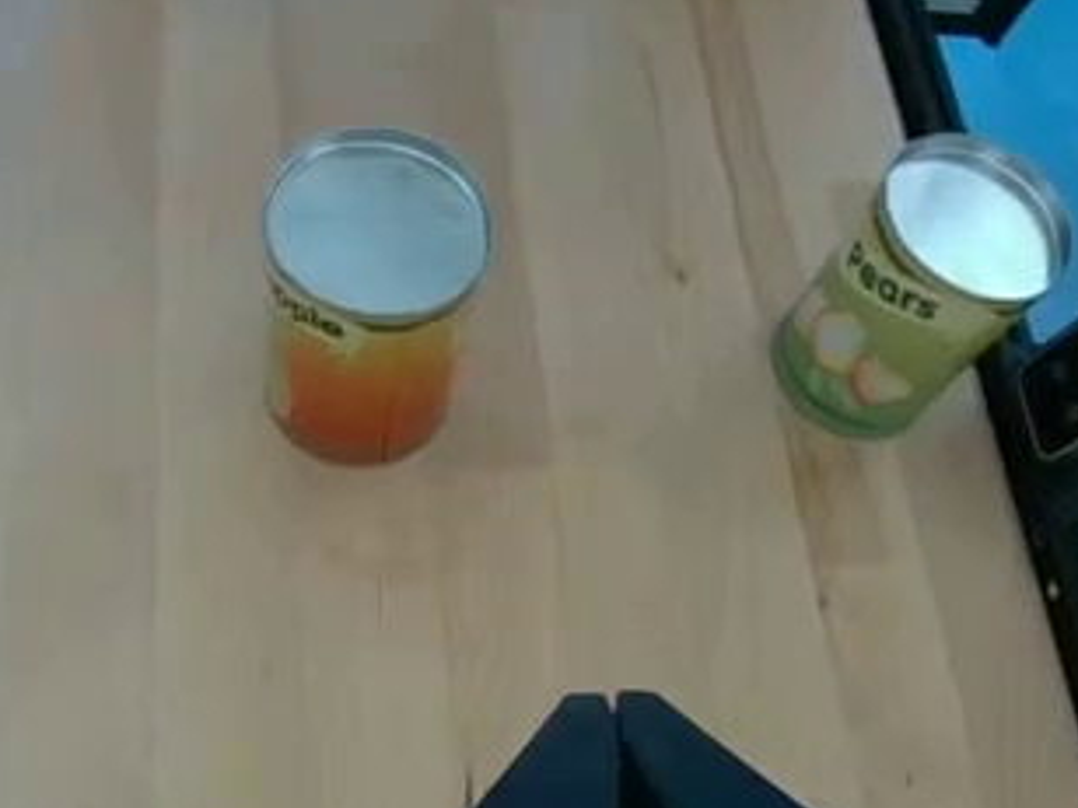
To correct an aim that landed on the green can located at column 918, row 292 when the orange can located at column 372, row 215 was the target, which way in the image should it move, left or right?
left

If a detector's box slid from the green can located at column 918, row 292 onto the orange can located at column 372, row 215 by mistake, did it slide right or left?
left

